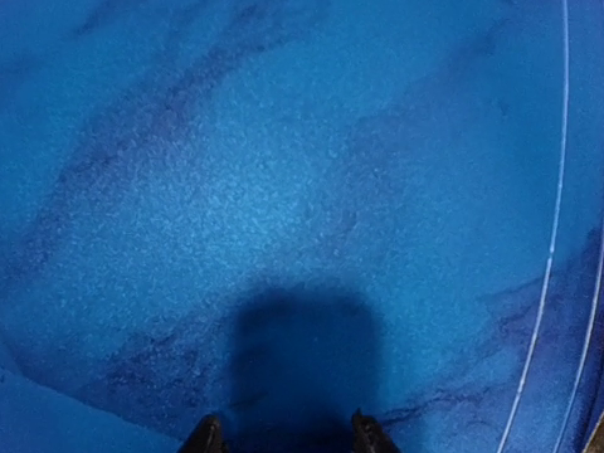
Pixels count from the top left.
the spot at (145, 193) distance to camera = 0.105 meters.
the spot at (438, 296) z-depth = 0.104 meters.
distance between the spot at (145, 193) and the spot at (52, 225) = 0.029 meters.
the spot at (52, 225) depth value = 0.103 meters.
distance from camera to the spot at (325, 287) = 0.104 meters.
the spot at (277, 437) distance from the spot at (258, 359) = 0.021 meters.
